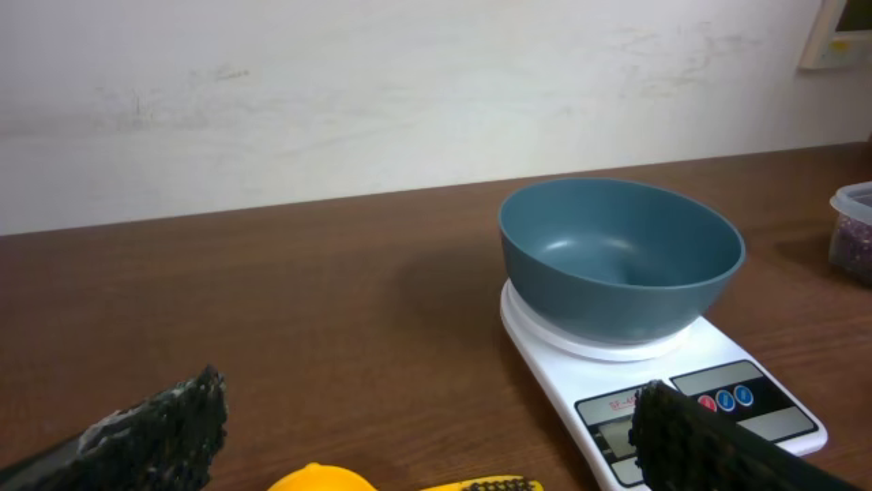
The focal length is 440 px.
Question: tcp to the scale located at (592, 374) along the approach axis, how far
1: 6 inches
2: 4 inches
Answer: 1

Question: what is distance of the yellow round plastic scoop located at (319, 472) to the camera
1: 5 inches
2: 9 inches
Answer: 2

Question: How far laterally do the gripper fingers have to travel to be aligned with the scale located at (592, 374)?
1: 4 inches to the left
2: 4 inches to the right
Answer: 2

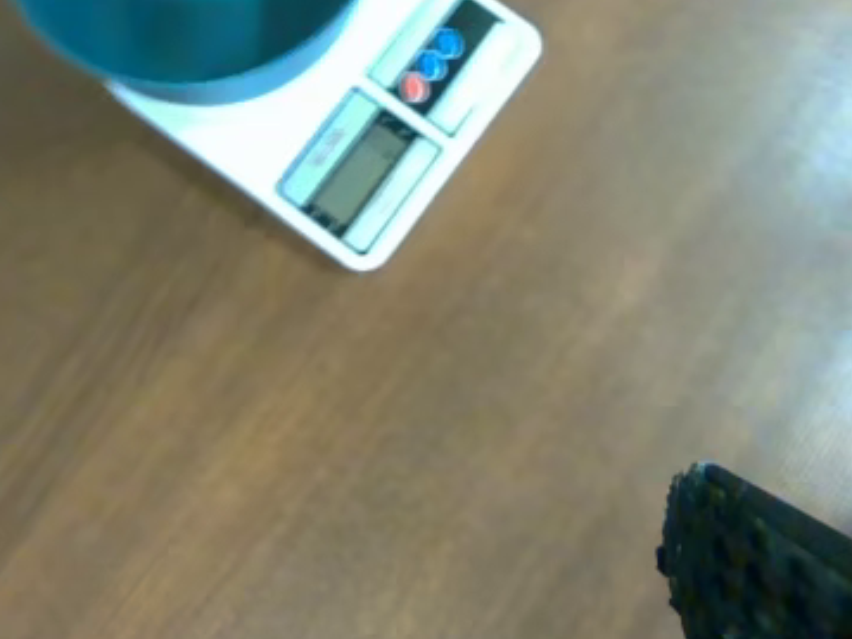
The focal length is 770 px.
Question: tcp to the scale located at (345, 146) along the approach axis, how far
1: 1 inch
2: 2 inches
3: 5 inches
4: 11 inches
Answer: 4

